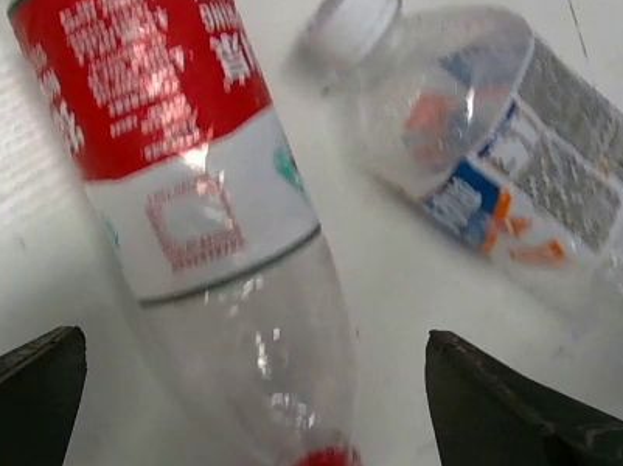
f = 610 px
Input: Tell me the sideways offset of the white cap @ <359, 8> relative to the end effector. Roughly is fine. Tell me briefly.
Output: Roughly 3 cm right.
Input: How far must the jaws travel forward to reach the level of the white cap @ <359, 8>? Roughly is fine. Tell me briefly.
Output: Close to 11 cm.
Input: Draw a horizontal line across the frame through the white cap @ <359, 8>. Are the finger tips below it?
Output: Yes.
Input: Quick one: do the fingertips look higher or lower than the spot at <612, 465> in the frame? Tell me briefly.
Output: The fingertips are higher in the frame.
